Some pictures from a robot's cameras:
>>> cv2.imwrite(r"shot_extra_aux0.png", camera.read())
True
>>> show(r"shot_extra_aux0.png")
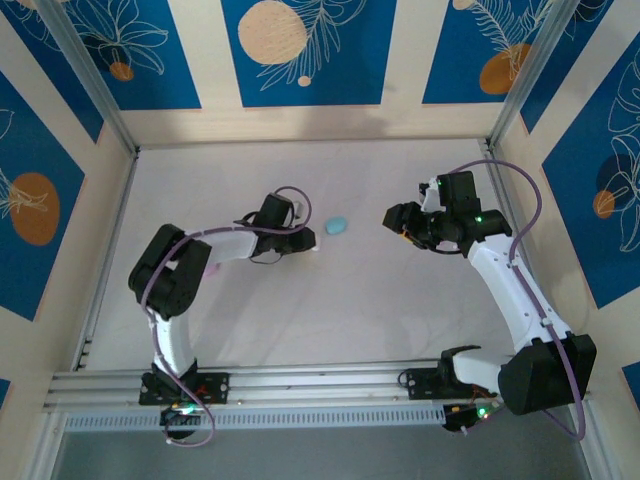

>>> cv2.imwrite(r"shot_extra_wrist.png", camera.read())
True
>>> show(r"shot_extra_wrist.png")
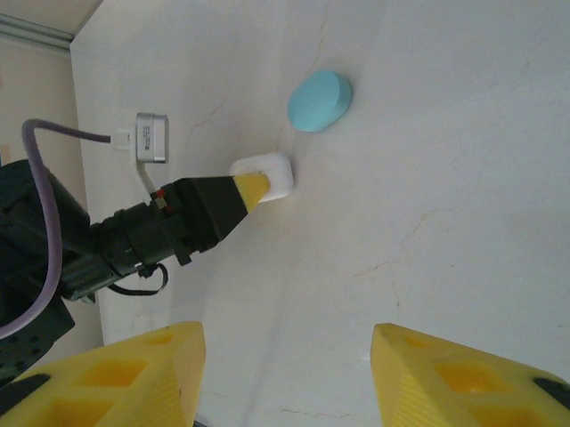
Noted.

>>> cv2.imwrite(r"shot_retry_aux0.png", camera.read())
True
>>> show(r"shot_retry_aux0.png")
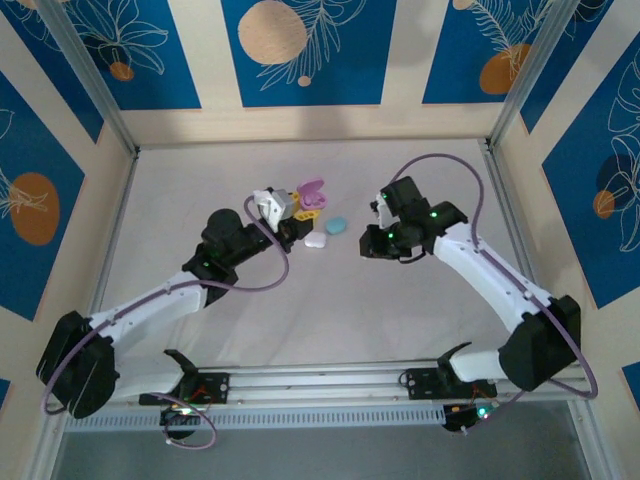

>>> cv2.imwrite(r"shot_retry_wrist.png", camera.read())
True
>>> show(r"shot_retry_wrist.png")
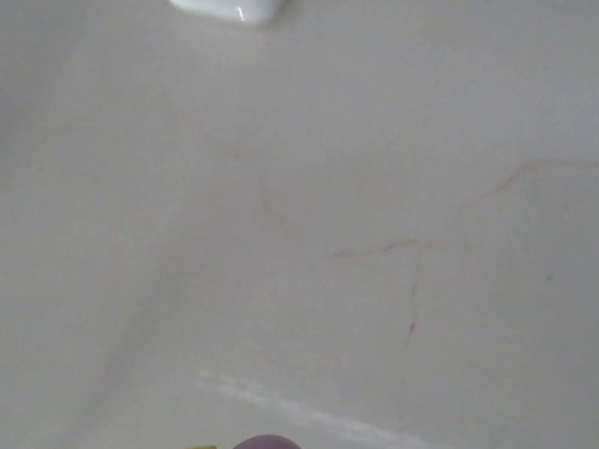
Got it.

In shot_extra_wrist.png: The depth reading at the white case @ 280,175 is 33.3 centimeters.
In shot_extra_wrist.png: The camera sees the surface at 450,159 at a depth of 25.1 centimeters.
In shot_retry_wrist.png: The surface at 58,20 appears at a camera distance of 30.2 centimeters.
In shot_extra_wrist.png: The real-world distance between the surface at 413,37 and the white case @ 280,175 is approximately 15.7 centimeters.
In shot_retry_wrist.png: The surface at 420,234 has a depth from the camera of 24.0 centimeters.
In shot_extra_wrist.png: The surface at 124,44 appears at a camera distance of 57.4 centimeters.
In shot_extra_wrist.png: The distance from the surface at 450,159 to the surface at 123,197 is 53.9 centimeters.
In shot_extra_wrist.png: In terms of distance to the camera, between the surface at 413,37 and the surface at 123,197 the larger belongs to the surface at 123,197.
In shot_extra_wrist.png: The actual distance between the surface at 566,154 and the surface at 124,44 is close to 61.8 centimeters.
